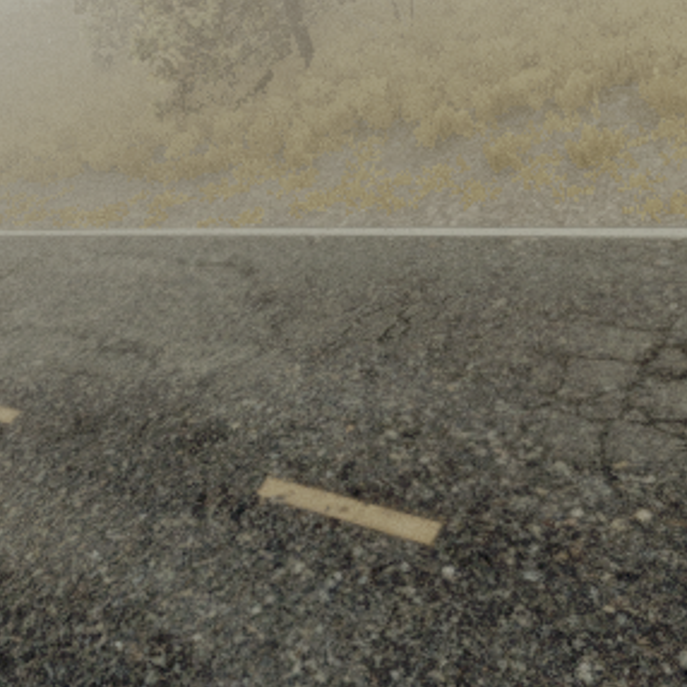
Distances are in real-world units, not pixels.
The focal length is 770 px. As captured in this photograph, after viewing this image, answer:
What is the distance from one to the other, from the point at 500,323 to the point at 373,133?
18.8 feet

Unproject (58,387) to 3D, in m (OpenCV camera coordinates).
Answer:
(-3.08, 0.45, 8.18)

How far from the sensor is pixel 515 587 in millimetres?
4691

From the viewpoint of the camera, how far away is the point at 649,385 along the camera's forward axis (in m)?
5.55

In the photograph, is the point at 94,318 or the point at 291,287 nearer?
the point at 291,287

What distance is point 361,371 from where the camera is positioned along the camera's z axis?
6.72m

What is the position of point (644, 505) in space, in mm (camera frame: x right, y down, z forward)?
(1799, 950, 4832)

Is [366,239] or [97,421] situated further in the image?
[366,239]

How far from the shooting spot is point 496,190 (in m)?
8.84

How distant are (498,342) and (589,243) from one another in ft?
5.09

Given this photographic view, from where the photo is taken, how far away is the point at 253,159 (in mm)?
12096

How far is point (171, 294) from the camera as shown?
29.8 ft

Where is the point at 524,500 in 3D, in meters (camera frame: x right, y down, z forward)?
(1.15, 0.99, 5.13)

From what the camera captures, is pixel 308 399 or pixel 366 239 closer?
pixel 308 399

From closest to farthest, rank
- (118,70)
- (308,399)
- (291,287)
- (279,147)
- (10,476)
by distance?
(308,399) → (10,476) → (291,287) → (279,147) → (118,70)

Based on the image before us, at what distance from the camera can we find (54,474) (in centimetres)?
702

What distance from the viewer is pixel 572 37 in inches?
450

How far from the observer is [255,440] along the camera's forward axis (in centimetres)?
645

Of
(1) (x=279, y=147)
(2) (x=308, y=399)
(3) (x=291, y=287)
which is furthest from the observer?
(1) (x=279, y=147)

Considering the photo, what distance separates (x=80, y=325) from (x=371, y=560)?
216 inches

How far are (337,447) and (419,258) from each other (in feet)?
8.74

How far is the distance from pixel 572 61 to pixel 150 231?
6.23 meters

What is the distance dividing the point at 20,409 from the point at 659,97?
7819 mm
